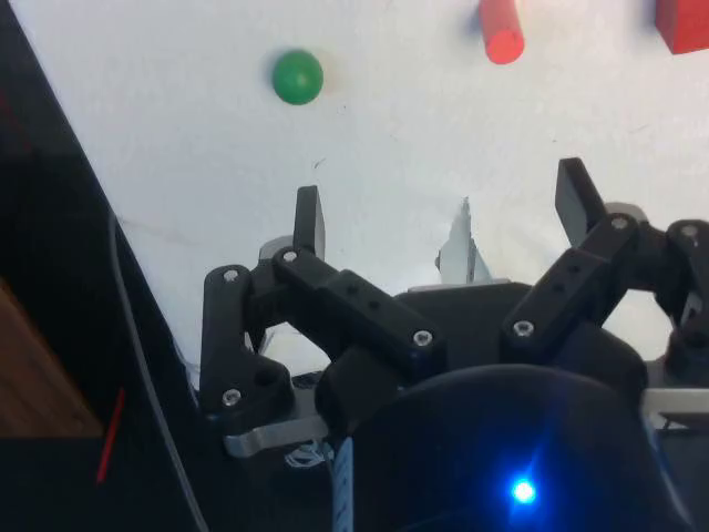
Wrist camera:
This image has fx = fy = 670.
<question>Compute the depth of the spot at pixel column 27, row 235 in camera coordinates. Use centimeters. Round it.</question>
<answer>around 179 centimeters</answer>
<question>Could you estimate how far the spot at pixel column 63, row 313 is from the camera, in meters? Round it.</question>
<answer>around 2.05 meters</answer>
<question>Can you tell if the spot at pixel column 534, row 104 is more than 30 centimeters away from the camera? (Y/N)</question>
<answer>Y</answer>
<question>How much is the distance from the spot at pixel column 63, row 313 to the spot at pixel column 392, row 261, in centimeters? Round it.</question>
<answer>around 158 centimeters</answer>
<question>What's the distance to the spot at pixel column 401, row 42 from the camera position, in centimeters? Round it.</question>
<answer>around 56 centimeters</answer>
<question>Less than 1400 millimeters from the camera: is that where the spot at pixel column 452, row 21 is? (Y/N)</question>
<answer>Y</answer>
